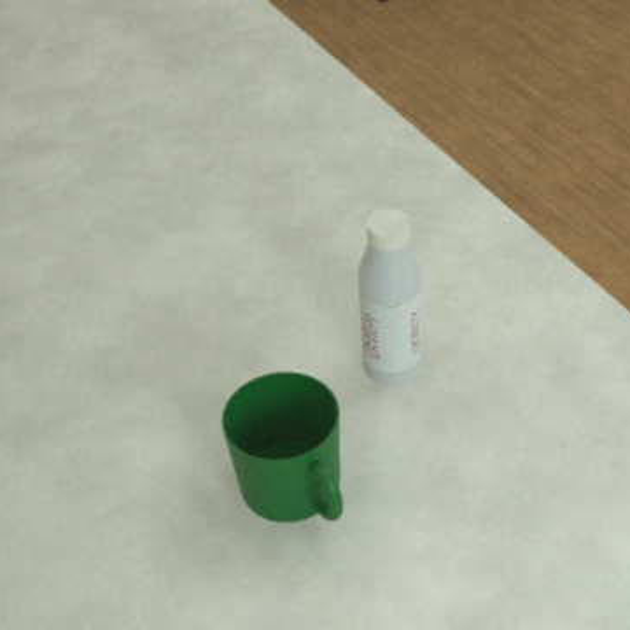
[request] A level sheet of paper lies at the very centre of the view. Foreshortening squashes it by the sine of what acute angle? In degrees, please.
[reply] 44°
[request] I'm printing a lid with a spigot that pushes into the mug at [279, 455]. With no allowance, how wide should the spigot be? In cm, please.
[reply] 7.5 cm
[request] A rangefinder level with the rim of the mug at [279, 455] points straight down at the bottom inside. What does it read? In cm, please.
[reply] 7.0 cm
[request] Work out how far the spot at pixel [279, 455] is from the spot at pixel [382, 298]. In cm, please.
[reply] 13.7 cm
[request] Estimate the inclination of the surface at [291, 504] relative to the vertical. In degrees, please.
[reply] 3°
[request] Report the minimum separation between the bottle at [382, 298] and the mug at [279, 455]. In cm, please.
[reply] 7.2 cm
